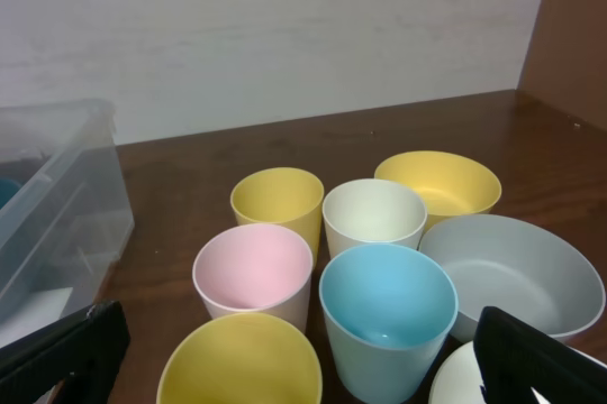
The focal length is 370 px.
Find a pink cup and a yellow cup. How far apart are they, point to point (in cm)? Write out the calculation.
Pink cup: pixel (255, 262), depth ≈ 27.5 cm
Yellow cup: pixel (243, 363), depth ≈ 21.1 cm
Gap in the image plane ≈ 4.8 cm
Depth gap = 27.5 - 21.1 = 6.4 cm
Straight-line distance = √(gap in the image plane² + depth gap²) = √(4.8² + 6.4²) = 8.0 cm
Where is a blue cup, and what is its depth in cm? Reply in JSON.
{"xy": [387, 292], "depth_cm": 25.1}
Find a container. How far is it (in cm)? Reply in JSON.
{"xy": [23, 275], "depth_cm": 22.7}
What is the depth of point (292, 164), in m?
0.500
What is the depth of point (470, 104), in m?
0.627
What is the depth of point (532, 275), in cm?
30.1
